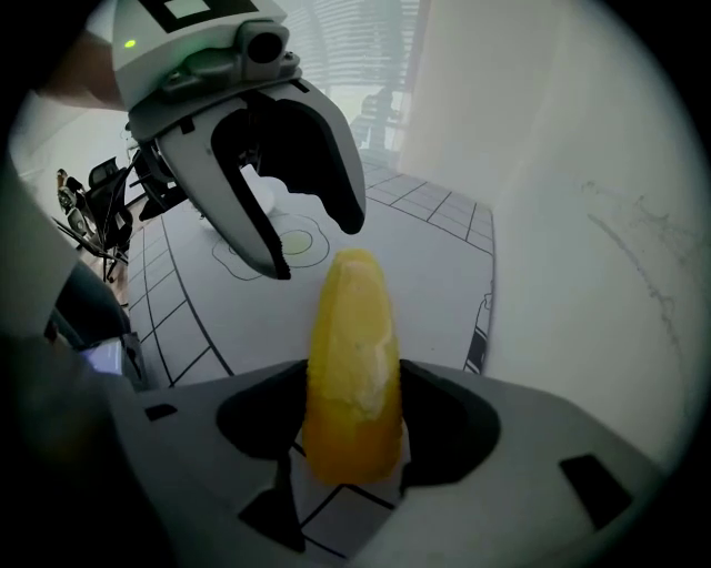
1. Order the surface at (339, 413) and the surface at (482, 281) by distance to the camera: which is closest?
The surface at (339, 413)
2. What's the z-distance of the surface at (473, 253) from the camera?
~0.202 m
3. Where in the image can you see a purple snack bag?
Not found
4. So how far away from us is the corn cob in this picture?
~0.071 m
